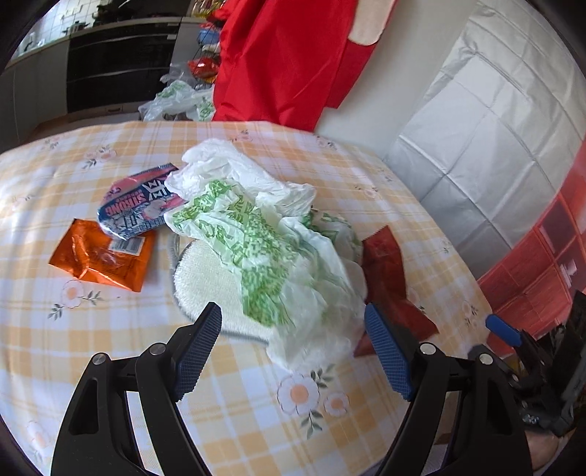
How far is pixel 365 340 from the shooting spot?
7.47 inches

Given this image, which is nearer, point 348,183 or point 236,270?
point 236,270

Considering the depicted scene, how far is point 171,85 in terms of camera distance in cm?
81.0

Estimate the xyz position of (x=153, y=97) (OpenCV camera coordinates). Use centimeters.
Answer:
(-105.5, -111.2, 121.0)

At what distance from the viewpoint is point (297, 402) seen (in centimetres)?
15.6

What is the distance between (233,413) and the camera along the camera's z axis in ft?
0.438

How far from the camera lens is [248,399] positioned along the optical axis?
0.145 meters

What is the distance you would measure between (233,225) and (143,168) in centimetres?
22.5

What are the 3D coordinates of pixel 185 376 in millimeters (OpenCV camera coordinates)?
(-39, 49, 65)

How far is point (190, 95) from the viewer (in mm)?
779

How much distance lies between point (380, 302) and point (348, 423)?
12.1cm

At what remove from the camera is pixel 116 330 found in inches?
5.30

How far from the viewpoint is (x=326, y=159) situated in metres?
0.451

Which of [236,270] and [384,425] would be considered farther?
[384,425]

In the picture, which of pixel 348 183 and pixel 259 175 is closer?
pixel 259 175

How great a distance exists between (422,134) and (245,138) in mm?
545

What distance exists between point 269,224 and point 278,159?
273 mm

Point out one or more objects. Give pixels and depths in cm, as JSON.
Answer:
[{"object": "white round mat", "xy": [208, 289], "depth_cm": 15.4}, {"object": "orange packet", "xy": [100, 258], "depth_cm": 15.4}, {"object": "plastic bag", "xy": [264, 241], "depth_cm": 13.5}, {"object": "dark red packet", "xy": [388, 278], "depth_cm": 21.1}, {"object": "checked tablecloth", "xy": [256, 413], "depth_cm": 13.9}]
